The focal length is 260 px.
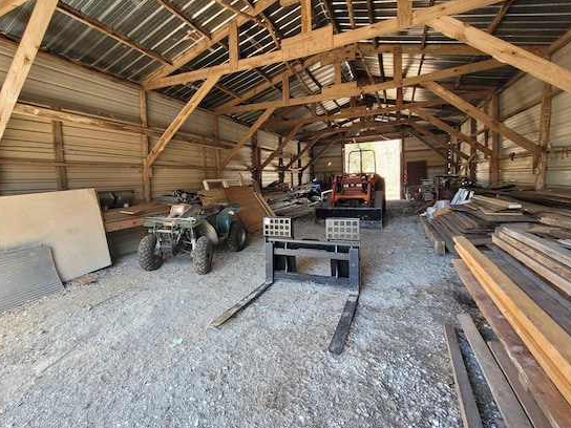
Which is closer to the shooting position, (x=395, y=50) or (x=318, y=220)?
(x=395, y=50)

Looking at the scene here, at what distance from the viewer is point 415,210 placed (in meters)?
9.02

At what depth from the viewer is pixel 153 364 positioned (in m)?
1.98

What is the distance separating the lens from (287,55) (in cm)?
413

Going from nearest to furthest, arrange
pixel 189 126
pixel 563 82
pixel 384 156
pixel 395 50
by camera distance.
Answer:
pixel 563 82
pixel 395 50
pixel 189 126
pixel 384 156

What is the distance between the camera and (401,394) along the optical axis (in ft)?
5.61

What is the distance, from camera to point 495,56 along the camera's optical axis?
10.7 ft

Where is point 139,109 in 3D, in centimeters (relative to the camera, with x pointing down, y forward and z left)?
(-234, 555, 328)

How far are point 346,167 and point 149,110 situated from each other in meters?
12.4

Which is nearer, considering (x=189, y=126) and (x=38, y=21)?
(x=38, y=21)

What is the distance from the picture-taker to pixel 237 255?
4.75 m

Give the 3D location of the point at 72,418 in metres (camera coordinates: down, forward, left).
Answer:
(1.18, 1.54, 1.24)

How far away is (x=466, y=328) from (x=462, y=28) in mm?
3453

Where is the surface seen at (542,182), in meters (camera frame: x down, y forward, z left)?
(-0.65, 5.28, -4.96)

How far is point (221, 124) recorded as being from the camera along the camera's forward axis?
328 inches

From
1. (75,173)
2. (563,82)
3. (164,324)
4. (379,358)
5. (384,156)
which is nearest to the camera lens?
(379,358)

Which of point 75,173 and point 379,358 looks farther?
point 75,173

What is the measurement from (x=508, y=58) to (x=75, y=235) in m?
6.29

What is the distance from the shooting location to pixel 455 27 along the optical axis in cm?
323

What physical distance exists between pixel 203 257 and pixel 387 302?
8.01 ft

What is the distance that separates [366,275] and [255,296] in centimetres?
158

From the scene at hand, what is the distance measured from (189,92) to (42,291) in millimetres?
5429

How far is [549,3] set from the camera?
3796 mm
